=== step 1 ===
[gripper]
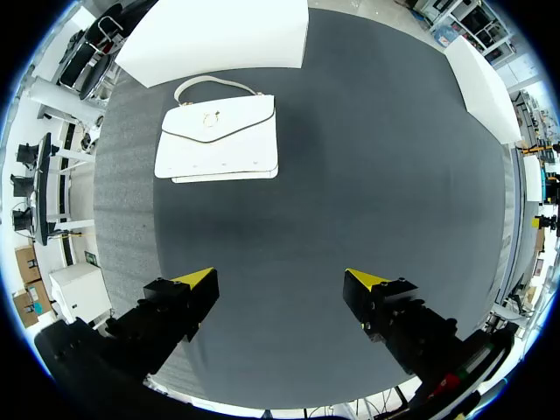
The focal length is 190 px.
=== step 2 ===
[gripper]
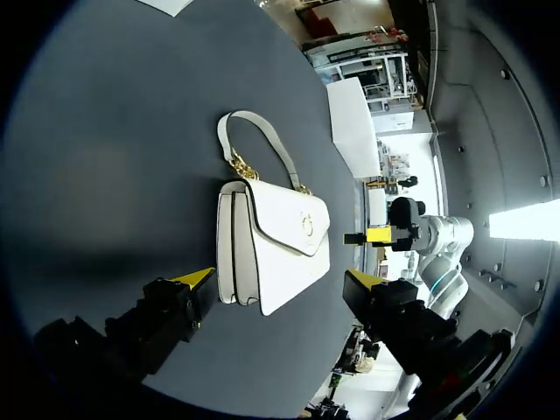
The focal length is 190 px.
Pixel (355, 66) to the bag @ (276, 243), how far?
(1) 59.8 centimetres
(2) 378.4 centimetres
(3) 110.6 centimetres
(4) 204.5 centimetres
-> (2) 378.4 centimetres
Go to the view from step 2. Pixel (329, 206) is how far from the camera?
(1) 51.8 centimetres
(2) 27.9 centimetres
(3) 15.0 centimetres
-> (1) 51.8 centimetres
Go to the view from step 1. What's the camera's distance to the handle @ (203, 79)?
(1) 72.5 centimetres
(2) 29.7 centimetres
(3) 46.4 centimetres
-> (2) 29.7 centimetres
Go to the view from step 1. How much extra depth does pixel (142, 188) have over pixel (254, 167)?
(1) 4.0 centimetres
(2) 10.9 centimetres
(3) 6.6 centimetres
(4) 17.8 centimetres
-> (3) 6.6 centimetres
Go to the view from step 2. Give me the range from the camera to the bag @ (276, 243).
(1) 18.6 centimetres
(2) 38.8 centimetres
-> (1) 18.6 centimetres
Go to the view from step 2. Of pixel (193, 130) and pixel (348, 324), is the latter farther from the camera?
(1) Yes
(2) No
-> (1) Yes
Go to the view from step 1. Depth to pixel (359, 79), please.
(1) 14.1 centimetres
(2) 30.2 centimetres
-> (2) 30.2 centimetres
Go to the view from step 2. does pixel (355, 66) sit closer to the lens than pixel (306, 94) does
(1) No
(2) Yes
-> (1) No
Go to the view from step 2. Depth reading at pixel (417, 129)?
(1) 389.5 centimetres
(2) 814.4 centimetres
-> (1) 389.5 centimetres
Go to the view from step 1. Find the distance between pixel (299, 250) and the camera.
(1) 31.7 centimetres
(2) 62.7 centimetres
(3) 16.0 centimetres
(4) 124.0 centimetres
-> (1) 31.7 centimetres
